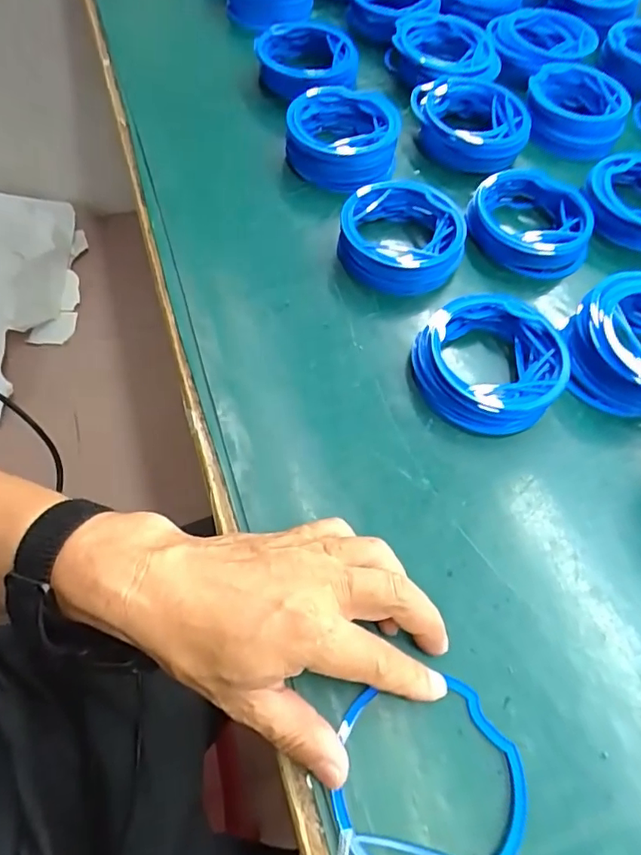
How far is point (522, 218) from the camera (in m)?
0.429
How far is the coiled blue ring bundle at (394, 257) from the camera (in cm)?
42.5
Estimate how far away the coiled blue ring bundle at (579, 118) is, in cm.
52.9
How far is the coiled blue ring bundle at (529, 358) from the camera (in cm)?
37.3
